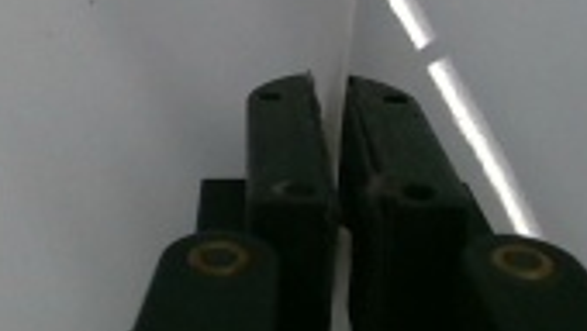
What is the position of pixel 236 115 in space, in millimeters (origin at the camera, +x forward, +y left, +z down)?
(116, 9, -8)

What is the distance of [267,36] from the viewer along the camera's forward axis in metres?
0.12

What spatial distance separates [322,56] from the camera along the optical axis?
107 millimetres

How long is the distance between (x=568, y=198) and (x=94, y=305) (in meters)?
0.07

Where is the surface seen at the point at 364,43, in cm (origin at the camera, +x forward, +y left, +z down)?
(10.6, -1.0, -1.7)

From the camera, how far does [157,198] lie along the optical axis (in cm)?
11.2

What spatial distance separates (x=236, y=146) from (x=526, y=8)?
0.05 metres

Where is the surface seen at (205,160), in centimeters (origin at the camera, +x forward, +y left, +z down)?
(11.4, 1.3, -0.1)

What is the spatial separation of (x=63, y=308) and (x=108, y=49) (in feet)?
0.13

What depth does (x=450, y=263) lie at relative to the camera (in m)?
0.07

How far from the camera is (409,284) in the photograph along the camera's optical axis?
2.85 inches

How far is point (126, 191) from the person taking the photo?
111 millimetres

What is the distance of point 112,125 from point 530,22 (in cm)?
6.7

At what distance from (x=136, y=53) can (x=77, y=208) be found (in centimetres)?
2.5

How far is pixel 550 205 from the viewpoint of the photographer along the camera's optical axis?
11.5 cm

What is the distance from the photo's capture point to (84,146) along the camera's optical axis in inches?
4.37

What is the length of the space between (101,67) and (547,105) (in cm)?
6.9

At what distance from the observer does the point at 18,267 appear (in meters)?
0.11
